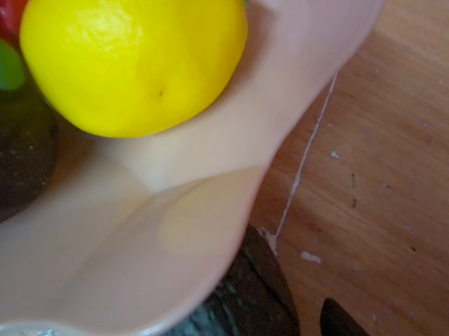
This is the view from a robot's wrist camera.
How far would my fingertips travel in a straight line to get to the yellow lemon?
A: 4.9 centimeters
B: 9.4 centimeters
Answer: B
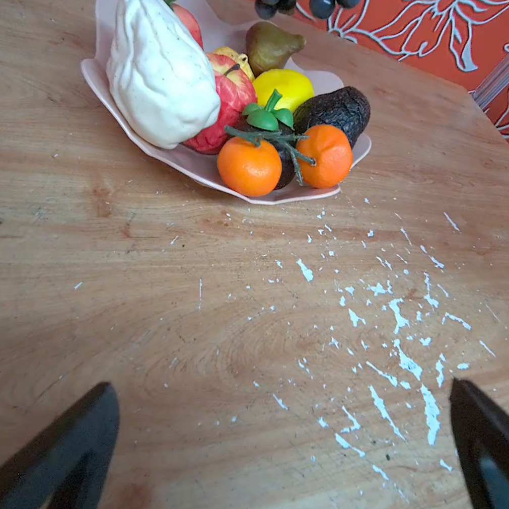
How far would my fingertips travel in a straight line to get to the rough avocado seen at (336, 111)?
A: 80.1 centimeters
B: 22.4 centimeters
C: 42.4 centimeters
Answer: B
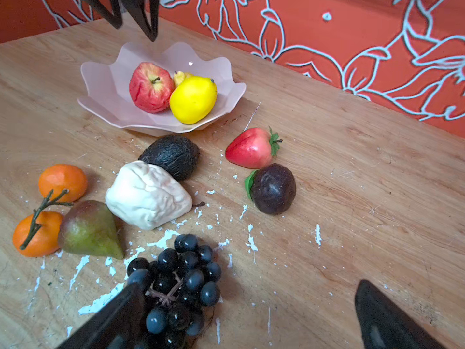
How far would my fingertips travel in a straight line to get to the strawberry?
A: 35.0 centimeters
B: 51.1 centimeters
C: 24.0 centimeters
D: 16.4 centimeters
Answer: C
